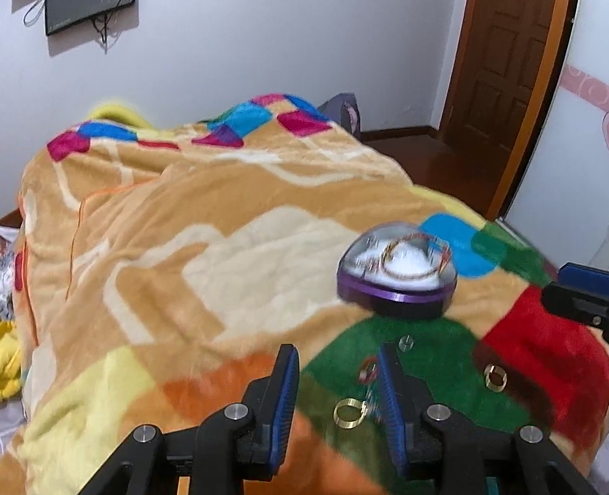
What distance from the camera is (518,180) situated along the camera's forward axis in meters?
1.031

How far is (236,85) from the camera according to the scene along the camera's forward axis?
1.331 m

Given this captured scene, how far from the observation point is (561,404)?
0.162 metres

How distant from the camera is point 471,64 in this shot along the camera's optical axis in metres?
1.553

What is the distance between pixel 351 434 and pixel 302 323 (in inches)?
3.73

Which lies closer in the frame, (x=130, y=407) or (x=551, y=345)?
(x=130, y=407)

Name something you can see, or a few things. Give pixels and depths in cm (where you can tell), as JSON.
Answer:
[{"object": "wooden door", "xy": [505, 46], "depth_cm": 126.6}, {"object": "colourful patchwork blanket", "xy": [177, 263], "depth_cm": 29.1}, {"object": "gold ring", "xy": [348, 413]}, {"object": "small silver ring", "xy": [405, 343]}, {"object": "red trinket", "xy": [366, 372], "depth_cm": 20.7}, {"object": "purple heart-shaped jewelry box", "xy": [396, 273], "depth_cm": 26.0}]

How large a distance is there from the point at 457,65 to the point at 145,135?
1969mm

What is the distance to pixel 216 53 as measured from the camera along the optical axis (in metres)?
1.177

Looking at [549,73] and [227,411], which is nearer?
[227,411]

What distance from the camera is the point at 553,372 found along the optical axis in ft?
0.604

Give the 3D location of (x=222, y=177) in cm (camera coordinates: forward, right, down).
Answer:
(36.9, -10.2, -8.7)

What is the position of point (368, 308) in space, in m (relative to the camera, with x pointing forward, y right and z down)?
(0.247, 0.052, 0.049)

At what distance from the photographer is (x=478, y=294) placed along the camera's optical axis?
0.251 meters

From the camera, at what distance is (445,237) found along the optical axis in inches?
12.71

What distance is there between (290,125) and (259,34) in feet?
2.860

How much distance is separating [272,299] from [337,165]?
1.376 feet

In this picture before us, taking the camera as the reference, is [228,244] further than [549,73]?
No
